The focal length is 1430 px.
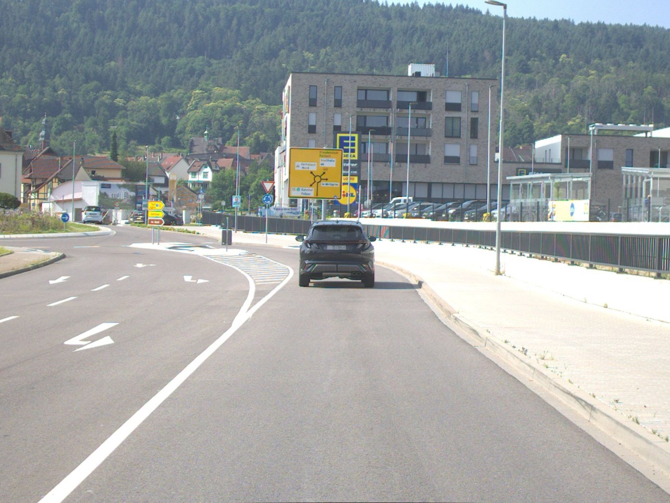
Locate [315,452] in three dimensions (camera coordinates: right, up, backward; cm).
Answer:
(-13, -136, -982)

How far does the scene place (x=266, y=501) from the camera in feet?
26.5

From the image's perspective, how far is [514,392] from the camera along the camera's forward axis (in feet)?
44.0

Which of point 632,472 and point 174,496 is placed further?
point 632,472

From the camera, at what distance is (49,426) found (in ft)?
36.4

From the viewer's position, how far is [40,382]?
552 inches

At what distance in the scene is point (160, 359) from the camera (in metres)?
16.3

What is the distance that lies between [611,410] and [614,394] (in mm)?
1066

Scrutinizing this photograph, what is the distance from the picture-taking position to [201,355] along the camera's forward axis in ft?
56.0

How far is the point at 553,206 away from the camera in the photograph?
76.7 m

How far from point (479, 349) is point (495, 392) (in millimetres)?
4721

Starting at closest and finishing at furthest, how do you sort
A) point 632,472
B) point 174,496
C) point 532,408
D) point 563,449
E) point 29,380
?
point 174,496, point 632,472, point 563,449, point 532,408, point 29,380

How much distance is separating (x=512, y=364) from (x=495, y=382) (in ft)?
7.33

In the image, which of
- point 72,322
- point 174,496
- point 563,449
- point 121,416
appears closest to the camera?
point 174,496

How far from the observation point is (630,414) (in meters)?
11.0

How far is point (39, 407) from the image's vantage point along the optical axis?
12.1m

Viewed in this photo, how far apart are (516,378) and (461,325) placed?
780cm

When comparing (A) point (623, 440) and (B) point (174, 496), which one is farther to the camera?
(A) point (623, 440)

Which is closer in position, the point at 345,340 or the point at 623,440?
the point at 623,440

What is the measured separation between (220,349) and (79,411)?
19.5 feet

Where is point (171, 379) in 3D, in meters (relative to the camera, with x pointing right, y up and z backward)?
(-1.64, -1.28, -14.41)

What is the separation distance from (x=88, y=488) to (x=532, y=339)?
414 inches

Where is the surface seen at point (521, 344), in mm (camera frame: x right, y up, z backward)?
(2282, -1127, -17488)
